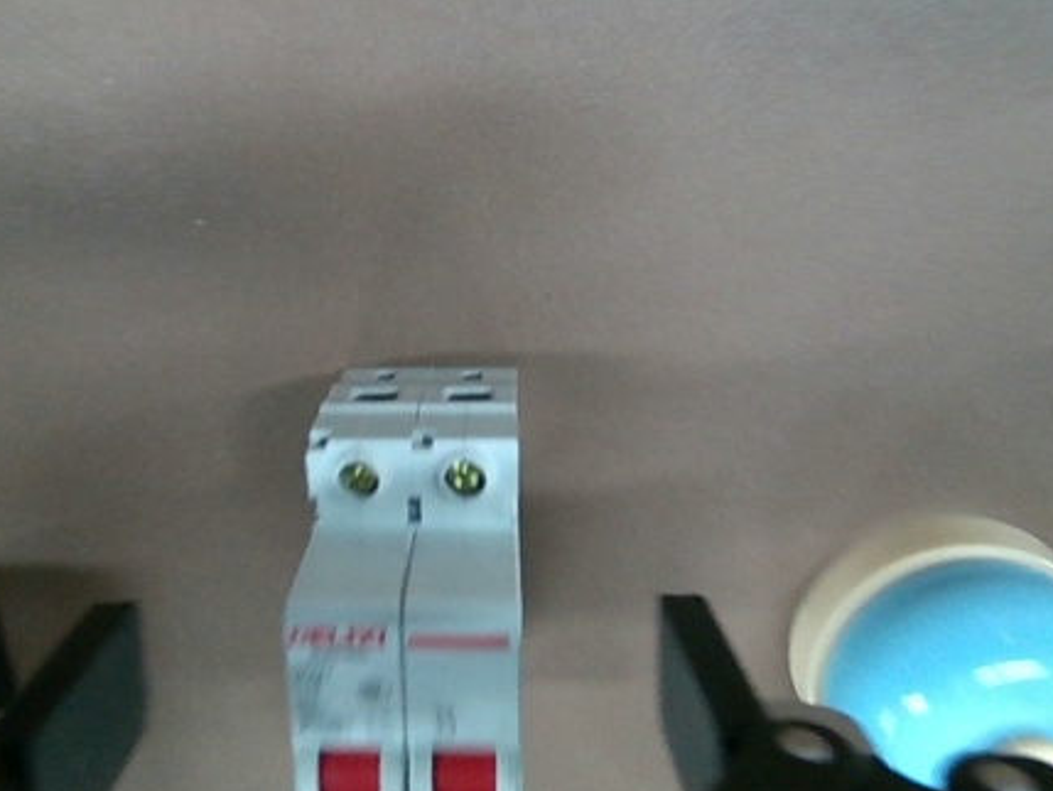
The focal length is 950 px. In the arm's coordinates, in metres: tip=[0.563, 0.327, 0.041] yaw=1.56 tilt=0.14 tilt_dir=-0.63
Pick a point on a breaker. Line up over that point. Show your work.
Breaker: pixel (408, 632)
Where the gripper would land: (399, 622)
Error right in the picture ≈ 0.005 m
Error up in the picture ≈ 0.012 m
Picture right, in the arm's axes = (cos(yaw), sin(yaw)) = (cos(1.56), sin(1.56)) = (0.011, 1.000)
Picture up, in the arm's axes = (-sin(yaw), cos(yaw)) = (-1.000, 0.011)
Move = error right × picture right + error up × picture up = 0.005 × (0.011, 1.000) + 0.012 × (-1.000, 0.011) = (-0.012, 0.005) m
Goal = tip + move = (0.563, 0.327) + (-0.012, 0.005) = (0.551, 0.332) m
Length of the move = √((-0.012)² + 0.005²) = 0.013 m
Already lined up (within 0.02 m)? 0.013 < 0.02, so yes
